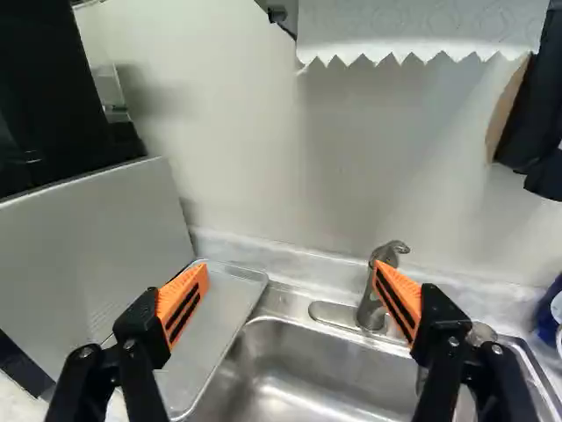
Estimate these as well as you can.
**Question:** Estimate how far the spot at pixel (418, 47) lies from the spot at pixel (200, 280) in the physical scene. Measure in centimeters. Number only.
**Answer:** 26.6

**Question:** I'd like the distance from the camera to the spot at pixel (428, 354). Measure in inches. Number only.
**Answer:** 4.3

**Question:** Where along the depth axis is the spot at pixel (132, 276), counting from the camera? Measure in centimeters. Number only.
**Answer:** 42.9

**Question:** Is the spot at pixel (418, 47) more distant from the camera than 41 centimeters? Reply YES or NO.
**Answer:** NO

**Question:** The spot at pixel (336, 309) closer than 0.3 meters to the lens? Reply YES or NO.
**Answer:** NO

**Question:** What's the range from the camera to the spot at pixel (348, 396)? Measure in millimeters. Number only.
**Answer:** 472

